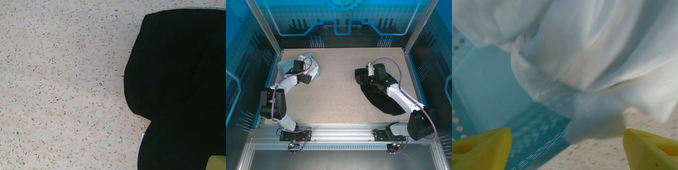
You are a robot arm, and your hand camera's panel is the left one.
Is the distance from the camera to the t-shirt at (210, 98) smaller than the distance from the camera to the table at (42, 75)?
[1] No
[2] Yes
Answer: 2
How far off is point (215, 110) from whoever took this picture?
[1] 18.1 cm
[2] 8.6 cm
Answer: 1
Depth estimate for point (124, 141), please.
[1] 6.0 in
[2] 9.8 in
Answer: 2
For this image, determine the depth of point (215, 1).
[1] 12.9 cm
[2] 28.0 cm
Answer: 2
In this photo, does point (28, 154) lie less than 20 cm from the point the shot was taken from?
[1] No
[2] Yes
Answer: 1
